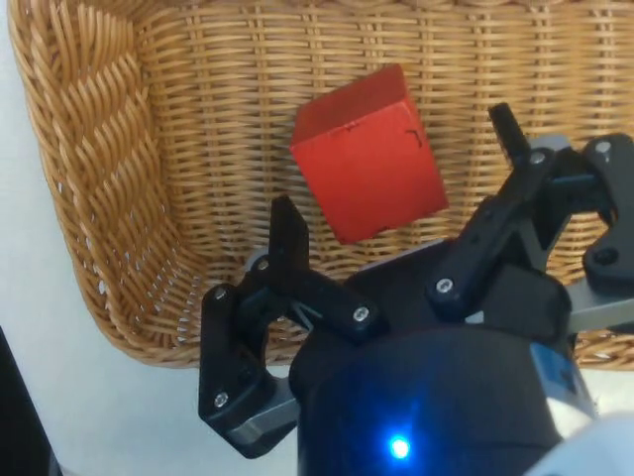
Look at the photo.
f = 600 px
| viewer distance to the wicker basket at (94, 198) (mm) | 260 |
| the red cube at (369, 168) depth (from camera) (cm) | 23.8 |
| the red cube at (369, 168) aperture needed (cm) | 5.0 |
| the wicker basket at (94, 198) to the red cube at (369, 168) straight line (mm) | 119 |
